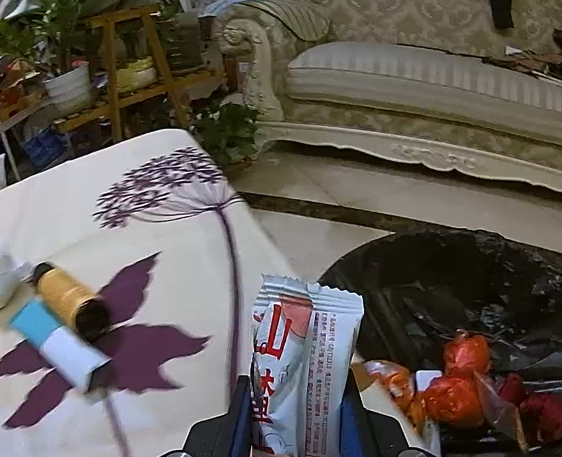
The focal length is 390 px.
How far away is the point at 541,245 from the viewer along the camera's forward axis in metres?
1.17

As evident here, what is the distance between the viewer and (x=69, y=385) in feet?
0.52

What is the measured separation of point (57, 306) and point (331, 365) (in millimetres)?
156

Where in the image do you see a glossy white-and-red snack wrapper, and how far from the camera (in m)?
[297, 372], 0.097 m

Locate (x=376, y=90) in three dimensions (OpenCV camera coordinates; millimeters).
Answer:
(343, -518, 1359)

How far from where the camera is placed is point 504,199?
1.40 meters

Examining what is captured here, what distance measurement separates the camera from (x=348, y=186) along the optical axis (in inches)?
59.30

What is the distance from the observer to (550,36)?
1.43 meters

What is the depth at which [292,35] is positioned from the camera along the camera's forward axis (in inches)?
58.20

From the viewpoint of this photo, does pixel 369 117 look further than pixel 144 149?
Yes

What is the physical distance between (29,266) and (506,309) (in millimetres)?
424

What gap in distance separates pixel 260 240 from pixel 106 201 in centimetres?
14.8

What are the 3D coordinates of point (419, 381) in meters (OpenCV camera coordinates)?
(0.121, 0.131, 0.309)

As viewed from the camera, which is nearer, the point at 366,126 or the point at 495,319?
the point at 495,319

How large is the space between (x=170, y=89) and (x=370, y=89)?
70.4cm

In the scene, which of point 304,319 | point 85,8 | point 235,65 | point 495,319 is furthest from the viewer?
point 235,65

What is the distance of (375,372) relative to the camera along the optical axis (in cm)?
28.4

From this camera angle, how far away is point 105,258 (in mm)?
235
